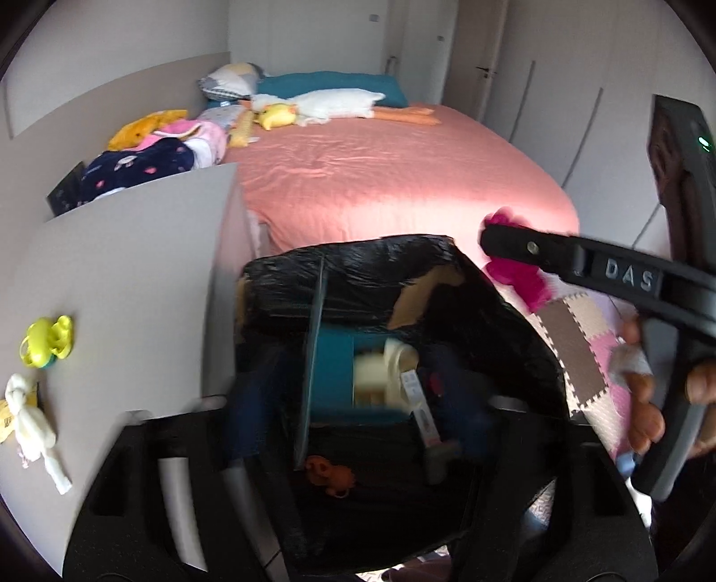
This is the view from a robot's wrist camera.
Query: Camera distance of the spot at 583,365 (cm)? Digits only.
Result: 97.3
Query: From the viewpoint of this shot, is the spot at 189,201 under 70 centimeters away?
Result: Yep.
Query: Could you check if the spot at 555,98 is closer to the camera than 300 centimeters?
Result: Yep.
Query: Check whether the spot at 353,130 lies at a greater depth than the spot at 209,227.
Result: Yep.
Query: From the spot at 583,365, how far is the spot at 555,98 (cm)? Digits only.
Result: 192.8
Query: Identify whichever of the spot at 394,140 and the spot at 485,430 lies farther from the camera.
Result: spot at 394,140
